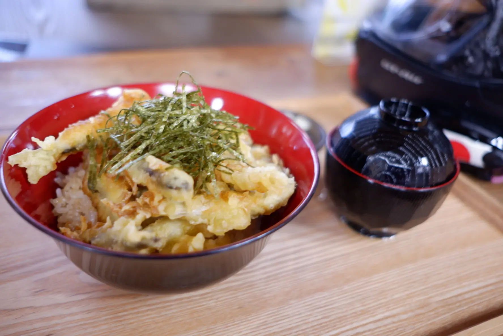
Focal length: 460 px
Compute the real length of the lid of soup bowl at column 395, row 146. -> around 3.8 inches
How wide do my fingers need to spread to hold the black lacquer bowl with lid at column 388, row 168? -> It's about 4.3 inches across.
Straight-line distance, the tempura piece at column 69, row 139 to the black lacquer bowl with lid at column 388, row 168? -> About 9.2 inches apart.
